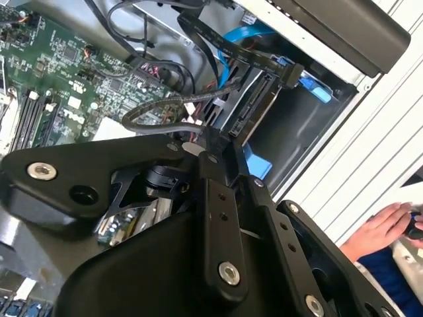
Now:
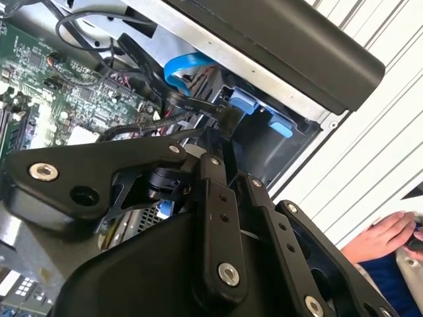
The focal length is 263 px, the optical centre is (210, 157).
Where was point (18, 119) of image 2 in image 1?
[50, 110]
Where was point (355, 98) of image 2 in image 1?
[386, 62]
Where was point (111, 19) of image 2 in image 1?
[160, 5]
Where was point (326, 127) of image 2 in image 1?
[362, 89]
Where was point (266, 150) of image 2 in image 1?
[296, 125]
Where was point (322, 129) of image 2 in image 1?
[358, 91]
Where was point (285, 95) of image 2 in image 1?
[328, 60]
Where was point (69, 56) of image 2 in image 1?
[101, 49]
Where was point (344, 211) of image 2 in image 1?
[352, 198]
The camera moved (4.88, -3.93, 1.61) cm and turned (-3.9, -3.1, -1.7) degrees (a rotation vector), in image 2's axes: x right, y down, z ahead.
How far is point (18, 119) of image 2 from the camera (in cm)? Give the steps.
In image 1: (50, 110)
Lens distortion: small
Without the rotation = (50, 110) rotated by (3.9, 3.1, 1.7) degrees = (68, 89)
Shift in x = 68 - 18 = 50 px
Pixels from centre = 68 - 210 = -142 px
Depth = (focal length * move right - pixels from centre * move ahead) / shift = (263 * 4.88 - (-142) * 1.61) / 50 = (1283.44 - (-228.62)) / 50 = 1512.06 / 50 = 30.2 cm
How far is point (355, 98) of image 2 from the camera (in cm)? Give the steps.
In image 1: (386, 62)
Lens distortion: small
Without the rotation = (386, 62) rotated by (3.9, 3.1, 1.7) degrees = (416, 43)
Shift in x = 416 - 355 = 61 px
Pixels from centre = 416 - 210 = 206 px
Depth = (focal length * move right - pixels from centre * move ahead) / shift = (263 * 4.88 - 206 * 1.61) / 61 = (1283.44 - 331.66) / 61 = 951.78 / 61 = 15.6 cm
